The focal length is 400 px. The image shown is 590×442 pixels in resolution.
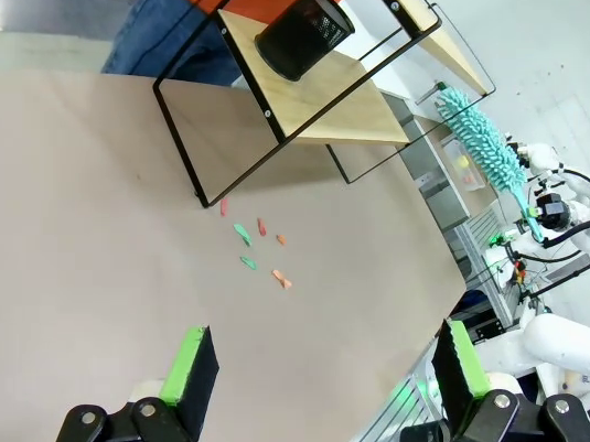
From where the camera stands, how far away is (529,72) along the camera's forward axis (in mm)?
2743

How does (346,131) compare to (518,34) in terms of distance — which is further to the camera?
(518,34)

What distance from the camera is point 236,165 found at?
2.006 feet

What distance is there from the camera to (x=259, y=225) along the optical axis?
0.599 m

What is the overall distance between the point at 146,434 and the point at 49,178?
1.278ft

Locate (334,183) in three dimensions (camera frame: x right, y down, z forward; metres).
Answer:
(0.086, -0.081, 0.853)

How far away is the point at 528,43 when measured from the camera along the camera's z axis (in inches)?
105.39

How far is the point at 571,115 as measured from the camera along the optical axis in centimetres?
265.1

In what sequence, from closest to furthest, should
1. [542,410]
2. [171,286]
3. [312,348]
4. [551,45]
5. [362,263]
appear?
[542,410], [171,286], [312,348], [362,263], [551,45]

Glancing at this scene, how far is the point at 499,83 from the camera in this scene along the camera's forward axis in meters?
2.888

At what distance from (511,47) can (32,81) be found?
3.400 m

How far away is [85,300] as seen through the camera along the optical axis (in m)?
0.352

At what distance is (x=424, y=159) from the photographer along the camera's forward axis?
77.33 inches

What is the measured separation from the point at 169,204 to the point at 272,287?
7.26 inches

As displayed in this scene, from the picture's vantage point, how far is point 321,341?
0.574 m

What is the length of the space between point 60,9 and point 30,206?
1.695 meters

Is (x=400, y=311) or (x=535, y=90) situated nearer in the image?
(x=400, y=311)

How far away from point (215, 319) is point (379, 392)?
0.327 meters

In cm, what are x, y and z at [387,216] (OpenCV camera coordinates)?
(23.0, -1.2, 96.8)

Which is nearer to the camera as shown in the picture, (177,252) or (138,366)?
(138,366)

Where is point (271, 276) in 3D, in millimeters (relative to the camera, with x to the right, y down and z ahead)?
(-33, 79, 566)

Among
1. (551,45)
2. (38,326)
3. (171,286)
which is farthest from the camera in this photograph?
(551,45)

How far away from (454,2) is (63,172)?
3.331 m
